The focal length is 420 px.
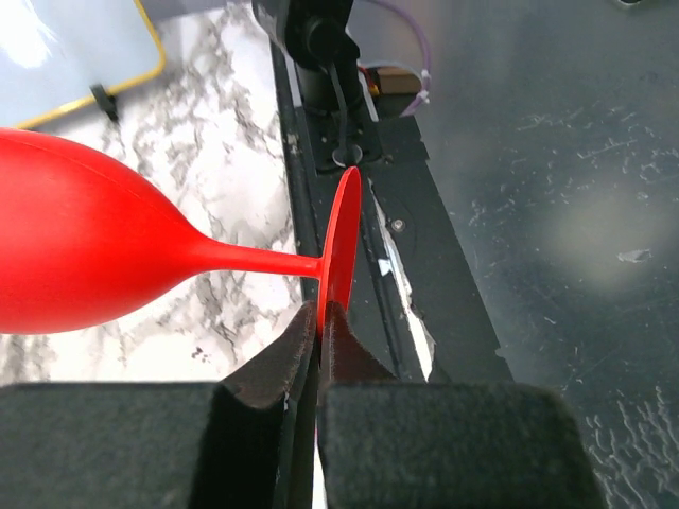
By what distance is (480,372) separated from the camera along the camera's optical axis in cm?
31.2

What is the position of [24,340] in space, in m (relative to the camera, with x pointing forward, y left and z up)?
(0.367, 0.284, -0.073)

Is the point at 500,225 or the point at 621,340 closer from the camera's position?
the point at 621,340

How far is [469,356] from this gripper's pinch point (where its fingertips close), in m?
0.206

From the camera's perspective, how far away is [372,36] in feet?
1.741

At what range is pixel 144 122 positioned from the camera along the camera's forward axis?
0.496m

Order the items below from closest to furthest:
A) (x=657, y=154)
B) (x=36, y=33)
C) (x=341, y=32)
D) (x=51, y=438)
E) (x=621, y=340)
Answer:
(x=51, y=438)
(x=621, y=340)
(x=341, y=32)
(x=657, y=154)
(x=36, y=33)

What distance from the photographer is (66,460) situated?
1.17 inches

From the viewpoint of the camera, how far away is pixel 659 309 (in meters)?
0.322

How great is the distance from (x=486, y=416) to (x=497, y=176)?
0.404m

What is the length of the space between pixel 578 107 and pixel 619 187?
0.352ft

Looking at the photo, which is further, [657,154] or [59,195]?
[657,154]

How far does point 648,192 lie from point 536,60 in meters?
0.204

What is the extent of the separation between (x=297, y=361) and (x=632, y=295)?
0.340 m

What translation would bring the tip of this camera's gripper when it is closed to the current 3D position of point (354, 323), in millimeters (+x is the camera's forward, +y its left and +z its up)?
(195, -17, -34)

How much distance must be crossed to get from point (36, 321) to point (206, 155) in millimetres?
347

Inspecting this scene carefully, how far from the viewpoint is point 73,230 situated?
132 millimetres

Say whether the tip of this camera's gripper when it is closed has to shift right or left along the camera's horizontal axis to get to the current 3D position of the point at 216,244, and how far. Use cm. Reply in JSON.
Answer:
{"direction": "left", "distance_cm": 4.0}

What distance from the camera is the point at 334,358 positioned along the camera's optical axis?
0.301ft

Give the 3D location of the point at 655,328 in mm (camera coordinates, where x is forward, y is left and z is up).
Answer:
(315, -239, -53)

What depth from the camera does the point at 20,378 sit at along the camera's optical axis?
1.146 feet

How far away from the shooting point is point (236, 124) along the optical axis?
0.477 metres

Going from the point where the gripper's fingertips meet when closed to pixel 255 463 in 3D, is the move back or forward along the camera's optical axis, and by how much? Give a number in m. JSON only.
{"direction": "back", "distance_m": 0.098}

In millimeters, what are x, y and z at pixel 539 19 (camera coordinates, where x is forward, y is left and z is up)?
(511, -244, 299)

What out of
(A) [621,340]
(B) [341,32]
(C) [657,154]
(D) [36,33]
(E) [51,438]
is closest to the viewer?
(E) [51,438]

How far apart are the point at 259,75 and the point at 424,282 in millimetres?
346

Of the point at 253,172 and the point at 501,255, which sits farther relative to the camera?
the point at 253,172
